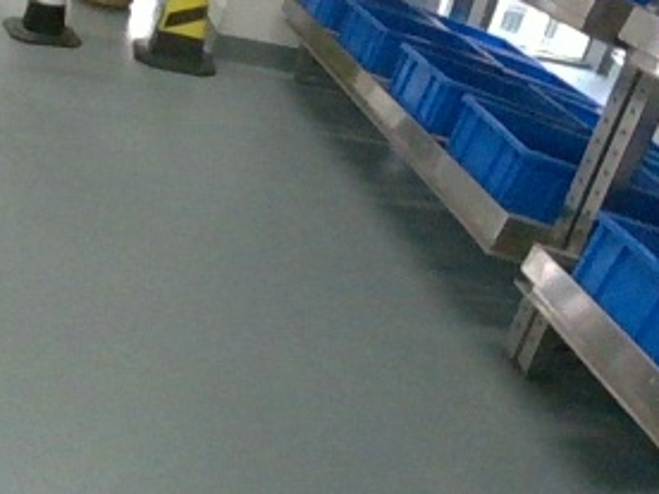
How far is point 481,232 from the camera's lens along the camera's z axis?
8.206ft

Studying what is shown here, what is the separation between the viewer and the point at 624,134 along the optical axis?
7.429 ft

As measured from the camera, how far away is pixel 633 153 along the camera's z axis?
7.476 ft

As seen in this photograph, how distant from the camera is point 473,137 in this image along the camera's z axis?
2.647 meters

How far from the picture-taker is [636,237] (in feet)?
7.081

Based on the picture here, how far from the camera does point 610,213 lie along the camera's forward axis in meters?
2.185
